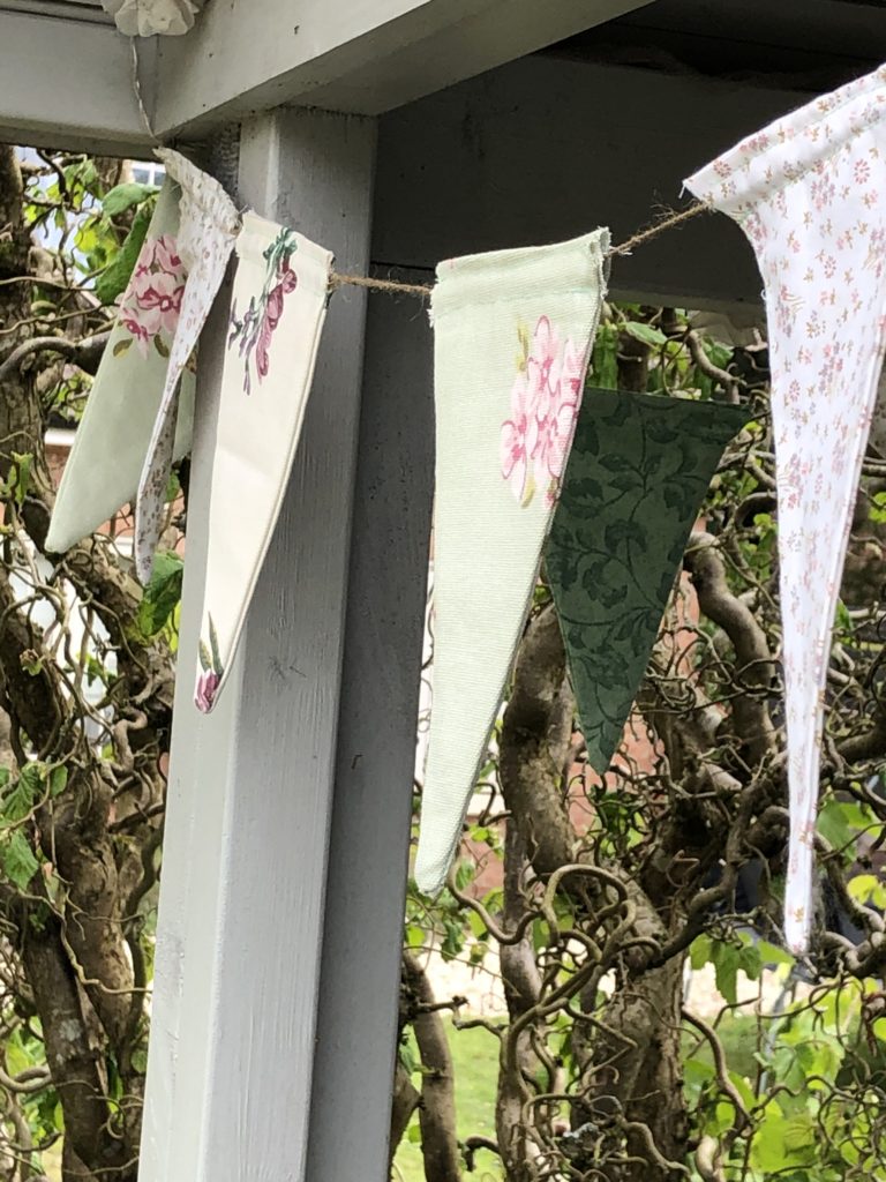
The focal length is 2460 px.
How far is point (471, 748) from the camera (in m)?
0.869
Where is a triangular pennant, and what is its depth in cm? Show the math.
Position in the image: (495, 491)
Endpoints: (434, 892), (533, 249)
Apparent span = √((533 - 434)² + (892 - 249)²) = 651 px
True span ≈ 23.2 cm
Distance from the camera = focal length · true span / apparent span = 2460 · 23.2 / 651 = 87.7 cm
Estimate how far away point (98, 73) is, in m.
1.149
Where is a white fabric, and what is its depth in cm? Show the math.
Position in the image: (255, 426)
Endpoints: (209, 709), (291, 231)
Apparent span = √((291 - 209)² + (709 - 231)²) = 485 px
True span ≈ 19.9 cm
Distance from the camera = focal length · true span / apparent span = 2460 · 19.9 / 485 = 100.9 cm
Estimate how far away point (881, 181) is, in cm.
73.4
